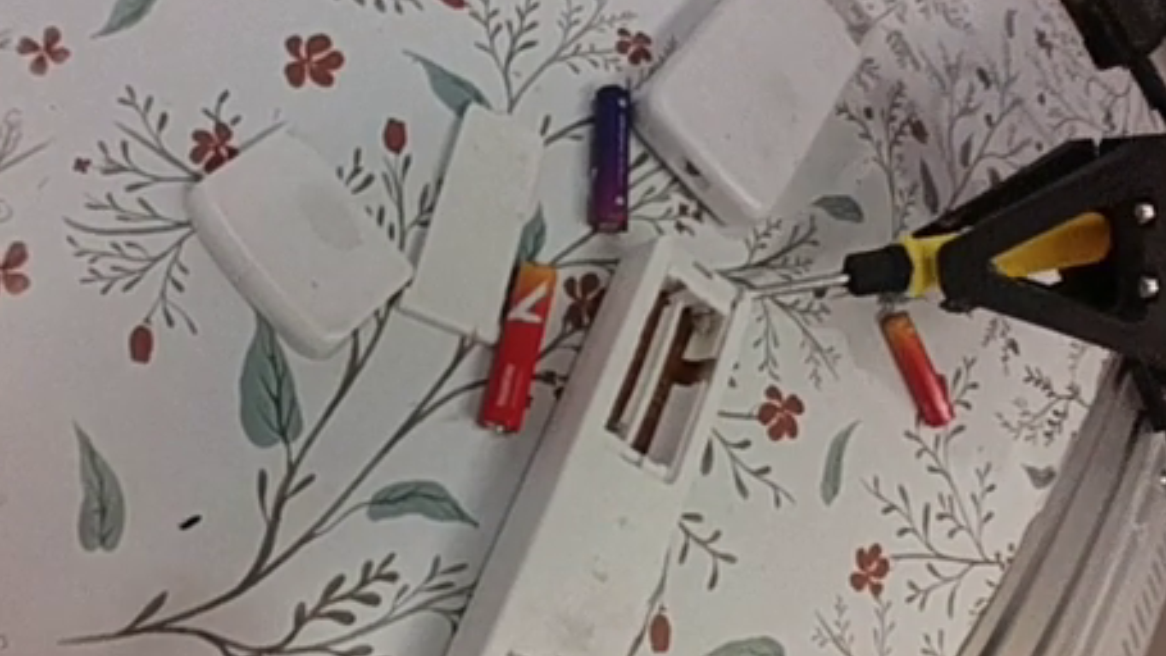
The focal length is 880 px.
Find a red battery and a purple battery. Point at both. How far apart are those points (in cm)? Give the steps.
Red battery: at (508, 395), depth ≈ 20.6 cm
Purple battery: at (611, 111), depth ≈ 24.5 cm
Difference in the image plane ≈ 8.1 cm
Depth difference = 24.5 − 20.6 = 3.9 cm
Total distance = √(difference in the image plane² + depth difference²) = √(8.1² + 3.9²) = 9.0 cm
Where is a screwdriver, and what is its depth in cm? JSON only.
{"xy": [900, 267], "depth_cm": 25.7}
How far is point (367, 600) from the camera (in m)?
0.187
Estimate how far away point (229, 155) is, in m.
0.196
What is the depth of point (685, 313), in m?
0.228
